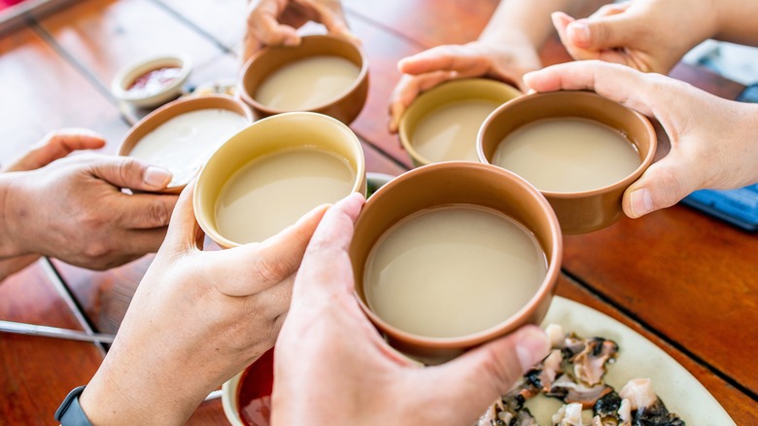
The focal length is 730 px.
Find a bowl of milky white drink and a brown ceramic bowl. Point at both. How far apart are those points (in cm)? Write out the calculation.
Bowl of milky white drink: at (454, 257), depth ≈ 39.8 cm
Brown ceramic bowl: at (443, 195), depth ≈ 40.4 cm
Difference across the image ≈ 3.5 cm
Depth difference = 40.4 - 39.8 = 0.6 cm
Distance = sqrt(difference across the image^2 + depth difference^2) = sqrt(3.5^2 + 0.6^2) = 3.6 cm
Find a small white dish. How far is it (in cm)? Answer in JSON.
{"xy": [156, 82], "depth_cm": 72.5}
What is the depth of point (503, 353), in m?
0.312
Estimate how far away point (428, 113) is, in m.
0.570
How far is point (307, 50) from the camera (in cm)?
62.4
